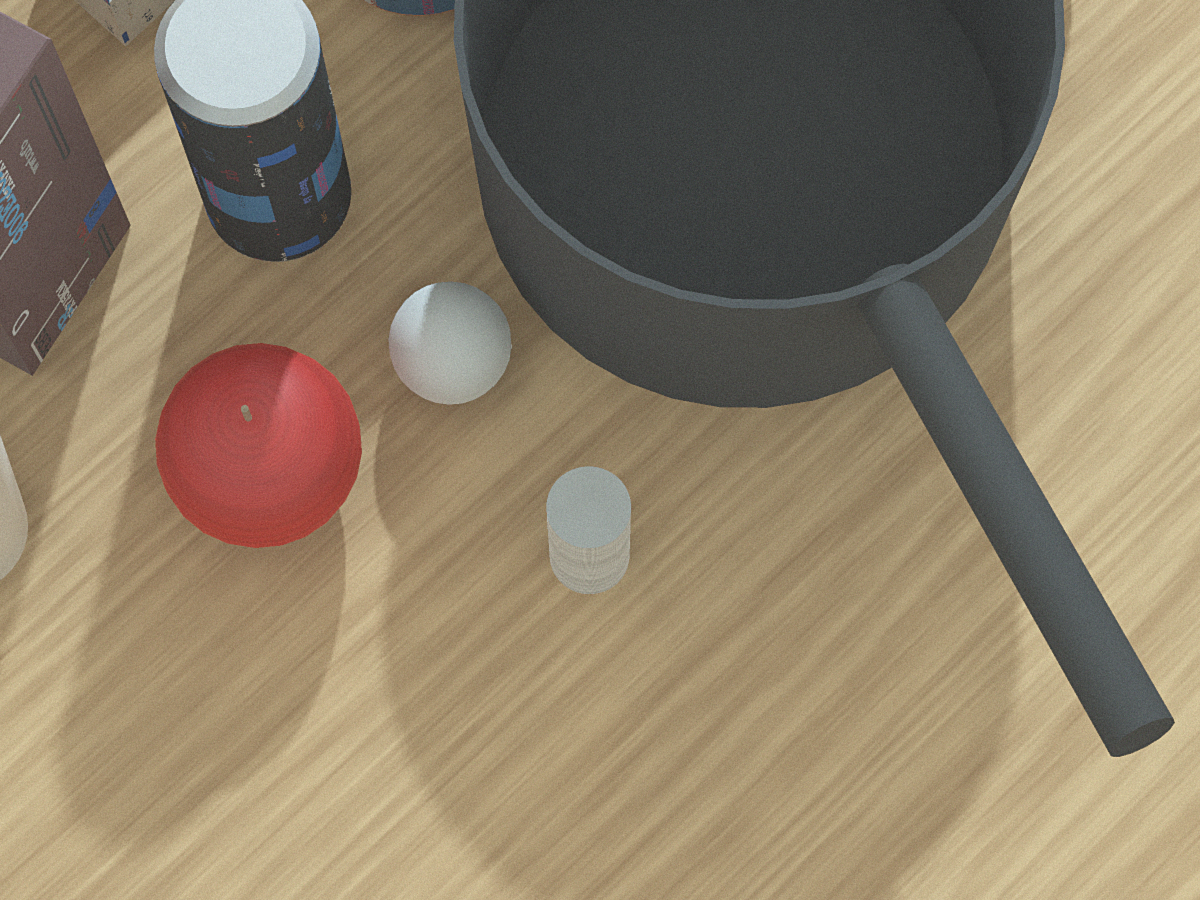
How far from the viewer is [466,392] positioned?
3.363ft

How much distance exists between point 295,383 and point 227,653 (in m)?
0.10

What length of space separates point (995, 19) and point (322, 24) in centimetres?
24.6

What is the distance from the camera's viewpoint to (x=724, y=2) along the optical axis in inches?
42.97

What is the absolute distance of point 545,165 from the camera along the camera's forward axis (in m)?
1.07

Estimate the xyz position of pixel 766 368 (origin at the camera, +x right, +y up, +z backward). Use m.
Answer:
(0.056, 0.028, -1.004)

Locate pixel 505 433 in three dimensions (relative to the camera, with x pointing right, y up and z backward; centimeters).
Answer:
(-3.3, 0.6, -104.8)

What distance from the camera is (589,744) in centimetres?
101.7

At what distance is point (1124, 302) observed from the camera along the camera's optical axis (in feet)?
3.48

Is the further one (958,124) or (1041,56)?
(958,124)

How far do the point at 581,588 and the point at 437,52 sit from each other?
0.21 m

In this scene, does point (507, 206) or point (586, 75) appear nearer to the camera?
point (507, 206)

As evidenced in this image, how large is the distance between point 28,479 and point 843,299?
30.3 centimetres

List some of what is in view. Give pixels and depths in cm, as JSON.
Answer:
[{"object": "can", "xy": [256, 122], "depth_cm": 94.2}, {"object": "cylinder", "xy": [589, 529], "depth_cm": 97.3}]

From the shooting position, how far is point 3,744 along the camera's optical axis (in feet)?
3.34

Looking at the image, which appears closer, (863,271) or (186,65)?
(186,65)

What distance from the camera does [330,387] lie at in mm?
1001

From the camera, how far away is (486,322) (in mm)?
1020
